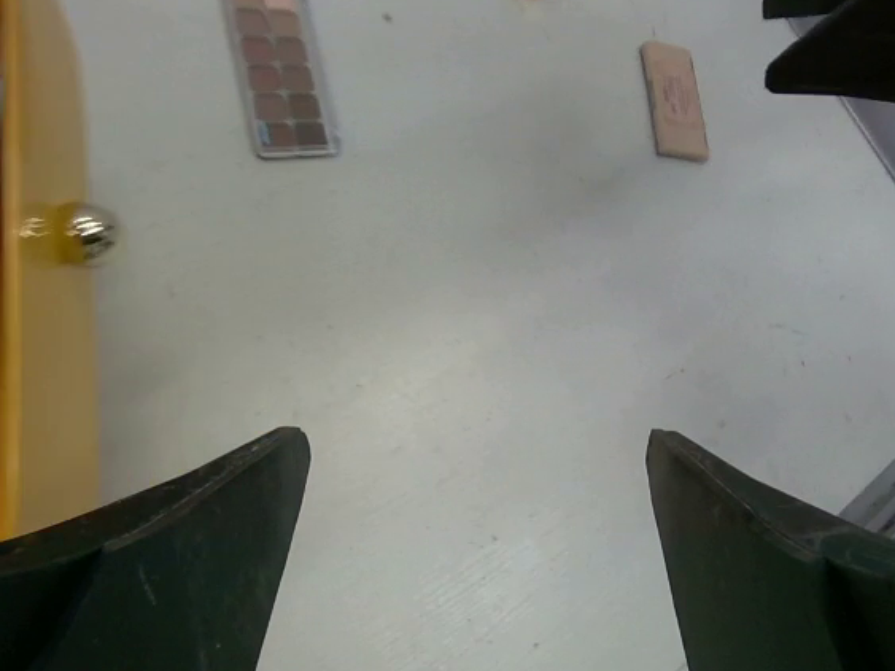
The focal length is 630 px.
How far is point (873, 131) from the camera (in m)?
0.638
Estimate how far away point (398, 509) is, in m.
0.360
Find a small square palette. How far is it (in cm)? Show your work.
Location: (274, 42)
Edges: (240, 79), (318, 62)
Size in the image = √((318 - 240)² + (79 - 62)²) = 80 px
True size ≈ 5.3 cm
Depth = focal length × true size / size in the image = 630 × 5.3 / 80 = 41.7 cm
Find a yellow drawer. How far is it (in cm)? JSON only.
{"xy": [48, 371], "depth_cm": 18.4}
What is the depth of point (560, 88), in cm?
49.2
